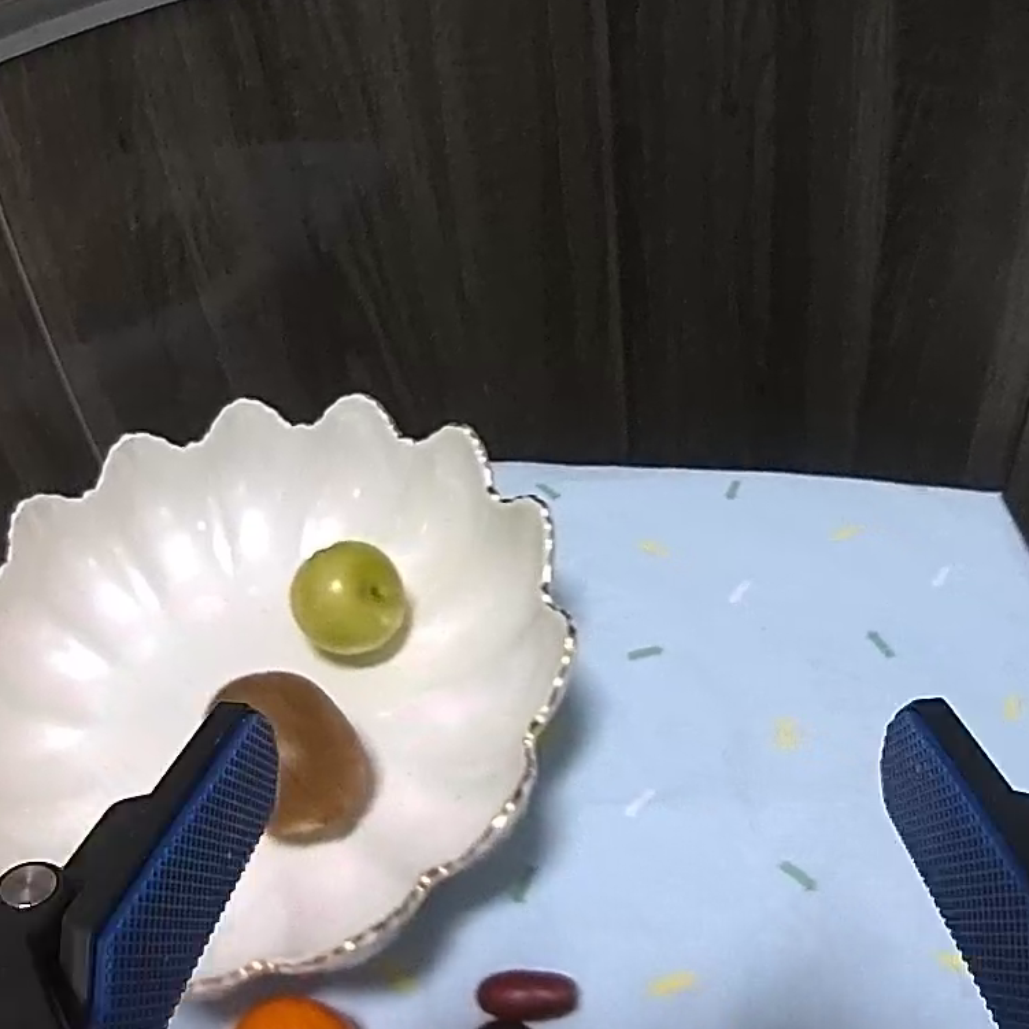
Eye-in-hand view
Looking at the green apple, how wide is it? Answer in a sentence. From the image, the width of the green apple is estimated at 5 cm.
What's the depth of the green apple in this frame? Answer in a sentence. In camera coordinates, the green apple has a depth of 32 cm.
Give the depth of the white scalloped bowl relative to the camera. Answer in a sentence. The distance from the camera to the white scalloped bowl is 37 cm.
